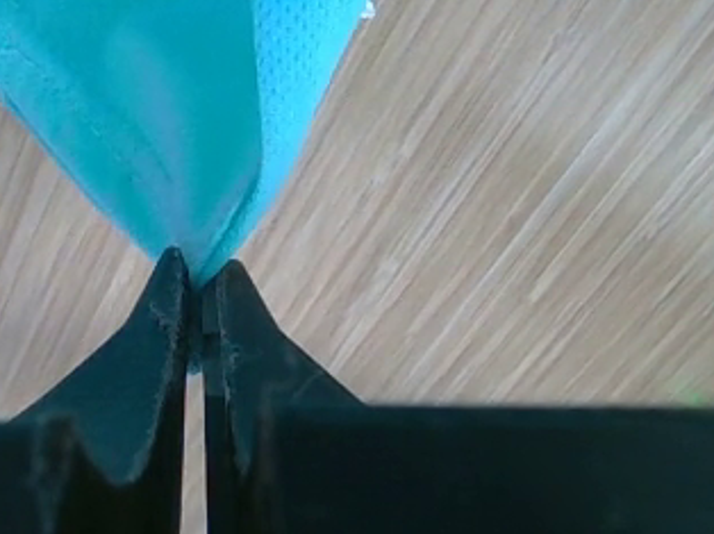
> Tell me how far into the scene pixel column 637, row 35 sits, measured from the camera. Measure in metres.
0.223 metres
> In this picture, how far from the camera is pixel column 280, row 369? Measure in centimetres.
9.6 centimetres
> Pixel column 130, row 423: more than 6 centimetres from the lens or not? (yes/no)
yes
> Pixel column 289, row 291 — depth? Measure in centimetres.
24.8 centimetres
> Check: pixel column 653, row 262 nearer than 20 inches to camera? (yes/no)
yes
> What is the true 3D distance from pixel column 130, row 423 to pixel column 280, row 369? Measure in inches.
0.8 inches
